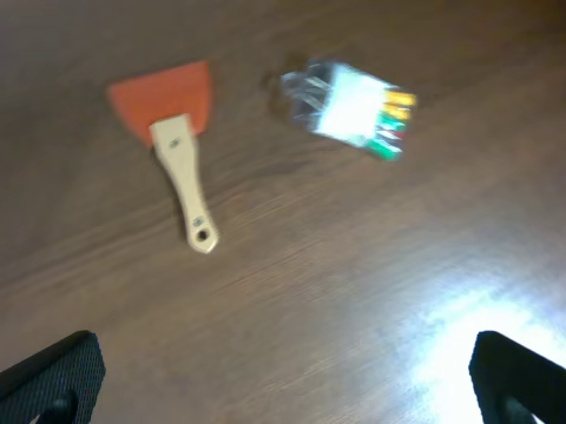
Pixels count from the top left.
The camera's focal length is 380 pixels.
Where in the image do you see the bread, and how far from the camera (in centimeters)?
I can't tell, because I don't see any bread.

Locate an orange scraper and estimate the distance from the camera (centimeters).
(172, 130), 35.5 cm

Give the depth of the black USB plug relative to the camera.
I can't spot any black USB plug.

